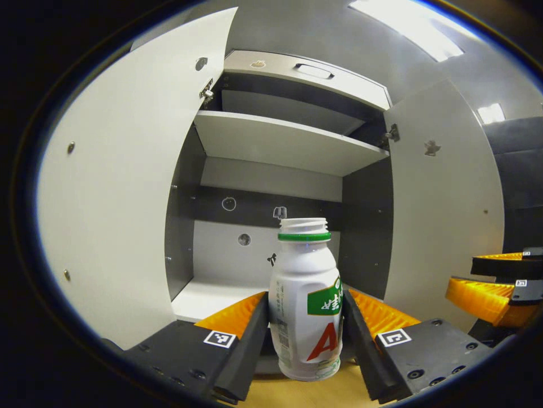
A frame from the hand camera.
What is the depth value of the surface at (307,266) (cm)? A rough figure will do.
Answer: 11 cm.
What is the depth value of the surface at (356,270) (cm)? A rough figure will do.
Answer: 47 cm.
What is the depth value of the surface at (188,154) (cm)? A rough figure will do.
Answer: 37 cm.
What is the depth value of the surface at (204,166) (cm)? A rough figure will do.
Answer: 56 cm.
What is the depth value of the surface at (313,187) (cm)? A rough figure will do.
Answer: 61 cm.
What is the depth value of the surface at (279,317) (cm)? A rough figure will do.
Answer: 11 cm.
Camera-to-surface at (253,340) range (cm)? A rough figure will do.
Answer: 8 cm.
